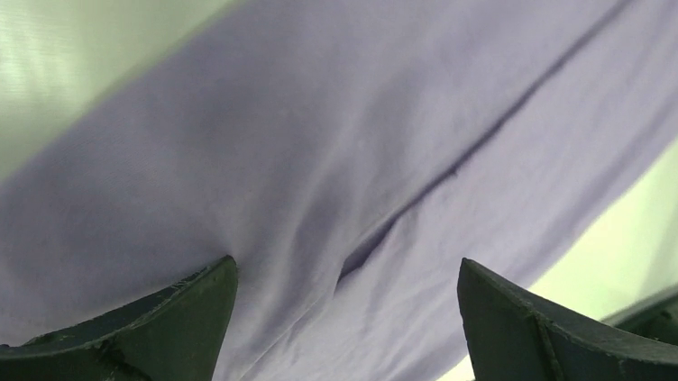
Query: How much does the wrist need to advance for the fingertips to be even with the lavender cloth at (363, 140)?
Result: 4.7 cm
